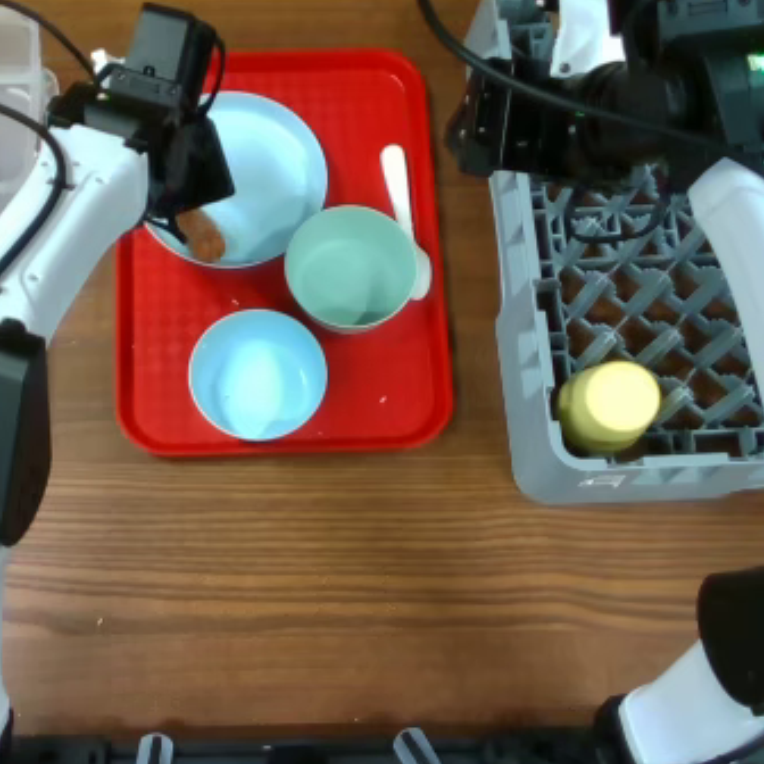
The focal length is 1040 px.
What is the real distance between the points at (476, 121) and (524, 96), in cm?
3.1
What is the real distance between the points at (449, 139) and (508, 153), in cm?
8.9
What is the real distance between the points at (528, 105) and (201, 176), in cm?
29.8
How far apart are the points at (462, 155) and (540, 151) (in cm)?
4.7
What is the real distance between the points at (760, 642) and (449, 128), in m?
0.388
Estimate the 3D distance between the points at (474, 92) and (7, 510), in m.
0.370
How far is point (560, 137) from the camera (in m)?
0.601
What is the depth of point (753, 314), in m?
0.463
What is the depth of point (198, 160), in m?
0.830
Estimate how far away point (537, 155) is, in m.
0.622
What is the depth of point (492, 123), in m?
0.633
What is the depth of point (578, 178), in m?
0.632
